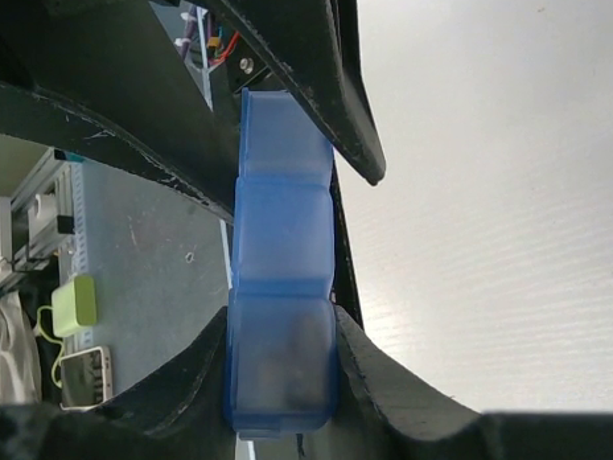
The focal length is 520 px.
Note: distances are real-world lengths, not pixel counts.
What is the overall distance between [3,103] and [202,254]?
1.433ft

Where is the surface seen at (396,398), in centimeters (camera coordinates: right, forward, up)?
(1.4, 8.1, -2.7)

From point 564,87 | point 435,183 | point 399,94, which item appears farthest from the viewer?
point 399,94

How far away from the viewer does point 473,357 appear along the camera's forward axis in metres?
0.31

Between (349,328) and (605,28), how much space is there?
24.7 centimetres

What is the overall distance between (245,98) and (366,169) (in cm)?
3.7

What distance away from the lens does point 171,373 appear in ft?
0.30

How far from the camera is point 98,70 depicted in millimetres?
111

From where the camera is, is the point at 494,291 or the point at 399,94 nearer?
the point at 494,291

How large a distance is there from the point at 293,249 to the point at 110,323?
0.63 m

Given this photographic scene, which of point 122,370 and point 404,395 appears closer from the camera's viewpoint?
point 404,395

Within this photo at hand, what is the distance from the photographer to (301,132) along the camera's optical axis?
0.13 meters

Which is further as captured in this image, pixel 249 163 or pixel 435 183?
pixel 435 183

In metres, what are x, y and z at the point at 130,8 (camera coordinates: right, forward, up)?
(-0.045, 0.133, 0.057)

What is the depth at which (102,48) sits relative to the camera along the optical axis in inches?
4.53

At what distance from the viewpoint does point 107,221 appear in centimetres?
70.3

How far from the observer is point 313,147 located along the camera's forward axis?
0.13 meters

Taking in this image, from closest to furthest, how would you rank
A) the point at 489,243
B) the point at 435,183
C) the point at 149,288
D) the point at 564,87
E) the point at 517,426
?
the point at 517,426, the point at 564,87, the point at 489,243, the point at 435,183, the point at 149,288

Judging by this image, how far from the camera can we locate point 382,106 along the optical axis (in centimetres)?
37.7

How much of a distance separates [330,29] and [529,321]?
0.24 metres

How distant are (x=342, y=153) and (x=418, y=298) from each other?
228 mm

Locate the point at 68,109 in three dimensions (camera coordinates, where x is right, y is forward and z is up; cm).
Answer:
(-4.7, 10.0, 2.4)

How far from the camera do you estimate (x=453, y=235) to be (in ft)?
1.08
